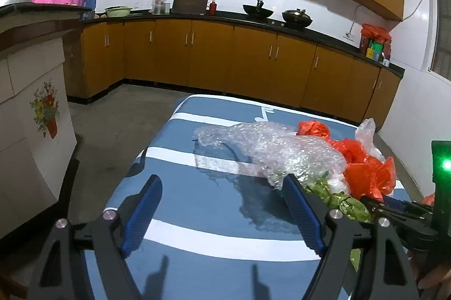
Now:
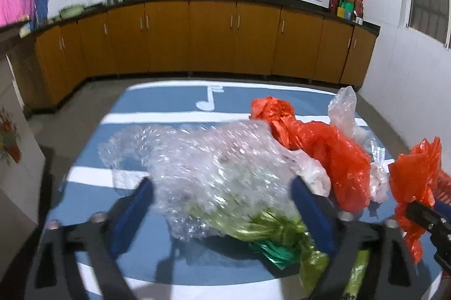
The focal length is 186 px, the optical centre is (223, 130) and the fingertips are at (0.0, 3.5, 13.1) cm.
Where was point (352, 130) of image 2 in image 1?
[370, 149]
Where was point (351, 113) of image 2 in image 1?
[370, 136]
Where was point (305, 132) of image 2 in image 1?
[339, 146]
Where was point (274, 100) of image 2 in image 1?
[317, 122]
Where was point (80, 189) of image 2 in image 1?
[163, 164]
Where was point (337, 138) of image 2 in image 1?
[361, 151]
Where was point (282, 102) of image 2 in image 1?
[323, 125]
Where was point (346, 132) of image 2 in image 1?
[366, 149]
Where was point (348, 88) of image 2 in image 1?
[370, 119]
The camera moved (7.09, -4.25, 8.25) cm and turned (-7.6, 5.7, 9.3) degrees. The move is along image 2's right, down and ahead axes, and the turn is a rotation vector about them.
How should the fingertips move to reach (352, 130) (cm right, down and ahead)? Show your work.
Same point in image 1: (370, 149)
Lens distortion: large, but it has little effect on this depth
With the camera's turn undone = (370, 149) rotated by (7.6, -5.7, -9.3) degrees = (342, 103)
Shift in y = 103 - 130 = -27 px
Pixels from centre = 103 - 130 = -27 px
Depth = (focal length * move down - pixels from centre * move ahead) / shift = (186 * (-4.25) - (-27) * 8.25) / (-27) = (-790.5 - (-222.75)) / (-27) = -567.75 / (-27) = 21.0 cm
Right of the camera: about 17.8 cm
Down from the camera: about 0.0 cm
From the fingertips = (right, down, depth) - fingertips = (17.8, 0.0, 21.0) - (0.0, 3.5, 13.1) = (17.8, -3.5, 7.9) cm
If I closed now, would that point be between the fingertips? no
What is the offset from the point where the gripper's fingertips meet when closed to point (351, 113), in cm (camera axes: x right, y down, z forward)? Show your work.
Same point in image 1: (370, 136)
Lens distortion: too large to triangulate
Estimated depth: about 19.5 cm
Right of the camera: about 16.2 cm
Down from the camera: about -2.1 cm
From the fingertips = (right, down, depth) - fingertips = (16.2, -2.1, 19.5) - (0.0, 3.5, 13.1) = (16.2, -5.6, 6.4) cm
If I closed now, would that point be between the fingertips? no
